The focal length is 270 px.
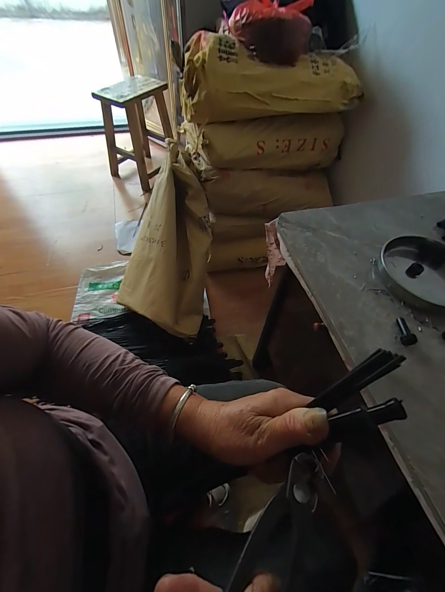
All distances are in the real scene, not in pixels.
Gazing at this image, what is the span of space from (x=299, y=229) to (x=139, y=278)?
79.3 centimetres

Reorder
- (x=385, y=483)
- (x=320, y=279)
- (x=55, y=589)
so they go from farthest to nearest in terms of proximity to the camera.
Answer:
1. (x=385, y=483)
2. (x=320, y=279)
3. (x=55, y=589)

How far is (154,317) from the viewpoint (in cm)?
102.6

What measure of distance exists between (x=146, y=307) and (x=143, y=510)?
784mm

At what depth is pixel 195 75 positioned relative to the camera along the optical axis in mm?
965

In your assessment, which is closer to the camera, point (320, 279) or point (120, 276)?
point (320, 279)

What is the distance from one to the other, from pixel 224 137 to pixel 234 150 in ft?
0.187

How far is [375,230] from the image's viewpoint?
19.61 inches

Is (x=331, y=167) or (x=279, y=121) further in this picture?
(x=331, y=167)

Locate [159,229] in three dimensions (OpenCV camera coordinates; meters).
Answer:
(-0.255, -0.272, 1.093)

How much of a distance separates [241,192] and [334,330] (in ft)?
3.099

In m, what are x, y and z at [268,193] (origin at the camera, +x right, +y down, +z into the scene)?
(0.201, -0.453, 1.183)

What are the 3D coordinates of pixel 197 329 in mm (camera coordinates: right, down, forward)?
(-102, 137, 1089)

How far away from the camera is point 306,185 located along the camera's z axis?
4.235 feet

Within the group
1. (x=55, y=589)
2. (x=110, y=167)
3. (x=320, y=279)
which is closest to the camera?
(x=55, y=589)

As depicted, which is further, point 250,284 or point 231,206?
point 250,284

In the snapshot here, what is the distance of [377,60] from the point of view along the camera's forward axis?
1.080 meters

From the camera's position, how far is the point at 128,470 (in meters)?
0.355

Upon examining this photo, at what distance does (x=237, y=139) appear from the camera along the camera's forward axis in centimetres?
102.5

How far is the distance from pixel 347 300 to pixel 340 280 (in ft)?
0.122

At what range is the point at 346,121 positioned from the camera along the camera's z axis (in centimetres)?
108.8

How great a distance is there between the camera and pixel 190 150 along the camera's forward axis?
1286 mm

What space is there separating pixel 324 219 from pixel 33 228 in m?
1.965
